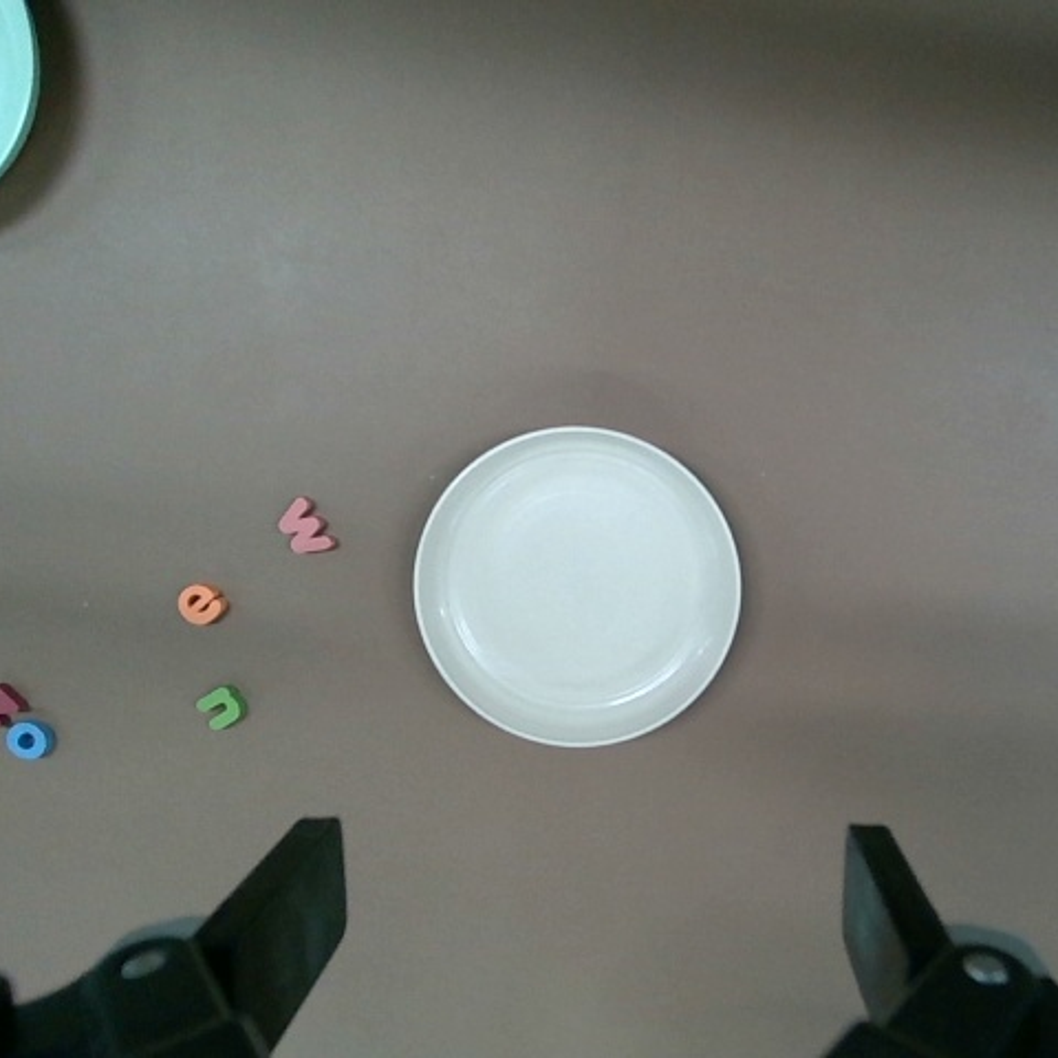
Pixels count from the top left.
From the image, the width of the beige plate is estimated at 199 millimetres.
